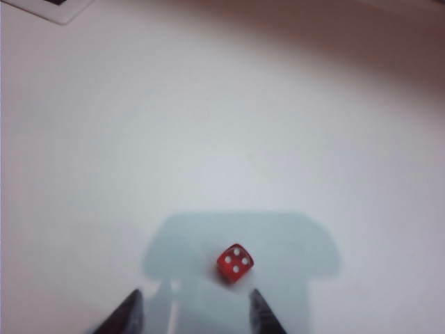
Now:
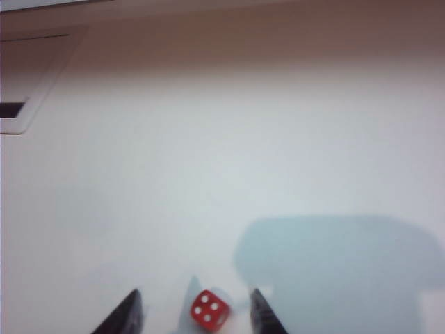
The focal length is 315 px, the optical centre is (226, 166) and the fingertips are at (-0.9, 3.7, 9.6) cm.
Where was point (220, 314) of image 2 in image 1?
[247, 269]
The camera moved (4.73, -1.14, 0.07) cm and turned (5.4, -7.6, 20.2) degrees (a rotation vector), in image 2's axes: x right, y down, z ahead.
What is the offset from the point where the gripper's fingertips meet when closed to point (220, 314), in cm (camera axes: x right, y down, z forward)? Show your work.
Match in image 1: (247, 269)
Lens distortion: small
With the camera's turn undone = (247, 269) rotated by (-5.4, 7.6, -20.2) degrees = (332, 283)
Shift in x = 332 - 220 = 112 px
Pixels from centre = 332 - 226 = 106 px
Depth = (focal length * move right - pixels from centre * move ahead) / shift = (315 * 4.73 - 106 * 0.07) / 112 = (1489.95 - 7.42) / 112 = 1482.53 / 112 = 13.2 cm
Right of the camera = (x - centre x) * depth / focal length = (220 - 226) * 13.2 / 315 = -0.3 cm
Down from the camera = (y - centre y) * depth / focal length = (314 - 166) * 13.2 / 315 = 6.2 cm
From the fingertips = (right, down, depth) - fingertips = (-0.3, 6.2, 13.2) - (-0.9, 3.7, 9.6) = (0.6, 2.5, 3.6) cm
Between the fingers? no
